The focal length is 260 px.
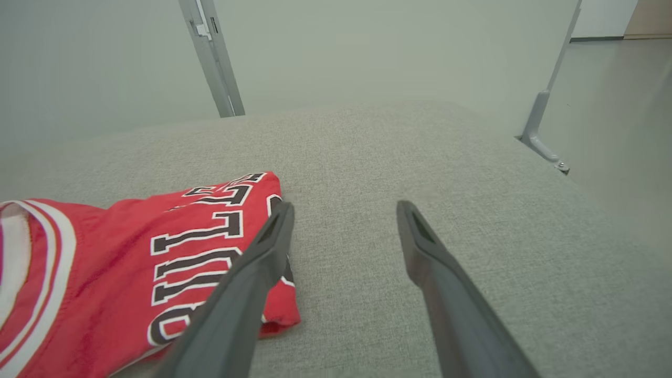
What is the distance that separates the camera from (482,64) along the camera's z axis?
0.737 meters

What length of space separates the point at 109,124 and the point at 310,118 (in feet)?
2.313

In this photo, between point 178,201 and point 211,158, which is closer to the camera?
point 178,201

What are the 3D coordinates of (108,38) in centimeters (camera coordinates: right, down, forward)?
(-55.9, -37.2, 60.8)

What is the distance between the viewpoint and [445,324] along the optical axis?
0.065 m

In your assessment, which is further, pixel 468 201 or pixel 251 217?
pixel 468 201

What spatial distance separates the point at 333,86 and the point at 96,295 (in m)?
0.709

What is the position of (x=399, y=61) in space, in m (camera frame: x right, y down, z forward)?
(0.182, -0.355, 0.718)

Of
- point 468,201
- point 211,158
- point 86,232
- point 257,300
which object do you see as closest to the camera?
point 257,300

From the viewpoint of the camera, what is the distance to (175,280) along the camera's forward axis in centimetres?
15.6

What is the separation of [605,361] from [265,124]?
426 millimetres

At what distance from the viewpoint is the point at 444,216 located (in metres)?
0.226

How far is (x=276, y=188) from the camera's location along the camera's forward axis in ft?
0.748

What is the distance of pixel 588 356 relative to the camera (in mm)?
146

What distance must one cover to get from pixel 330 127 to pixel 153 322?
0.988 ft

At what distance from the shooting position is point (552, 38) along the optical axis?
0.704m

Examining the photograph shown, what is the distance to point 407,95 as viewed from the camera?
0.780 m

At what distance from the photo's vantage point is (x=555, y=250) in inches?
7.81

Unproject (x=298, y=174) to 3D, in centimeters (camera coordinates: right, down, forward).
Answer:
(-3.9, -1.6, 28.0)

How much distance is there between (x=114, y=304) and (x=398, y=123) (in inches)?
14.09

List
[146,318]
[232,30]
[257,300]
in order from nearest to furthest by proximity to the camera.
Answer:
1. [257,300]
2. [146,318]
3. [232,30]

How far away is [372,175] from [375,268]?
4.30 inches

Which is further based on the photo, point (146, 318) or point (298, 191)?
point (298, 191)
